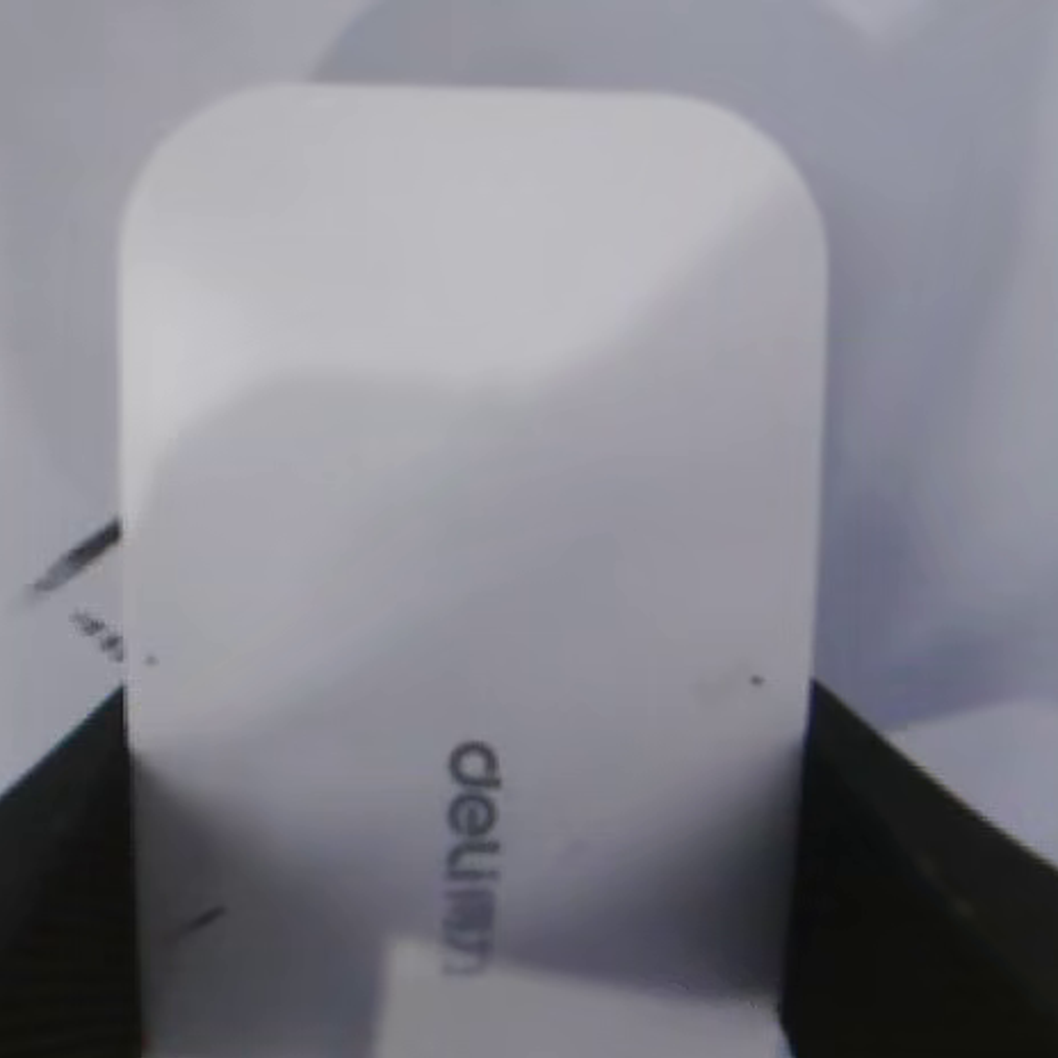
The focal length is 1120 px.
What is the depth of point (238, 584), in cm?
10.0
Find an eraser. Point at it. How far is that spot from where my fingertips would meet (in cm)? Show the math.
Where the fingertips would meet: at (464, 740), depth ≈ 12.1 cm
Eraser: at (470, 411), depth ≈ 9.9 cm
Ahead = object depth - fingertip depth = 9.9 - 12.1 = -2.2 cm
Right of the fingertips ≈ 0.1 cm
Down from the fingertips ≈ -3.4 cm
Straight-line distance = √(ahead² + right² + down²) = √((-2.2)² + 0.1² + (-3.4)²) = 4.1 cm
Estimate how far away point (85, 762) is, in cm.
9.4
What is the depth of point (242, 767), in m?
0.102
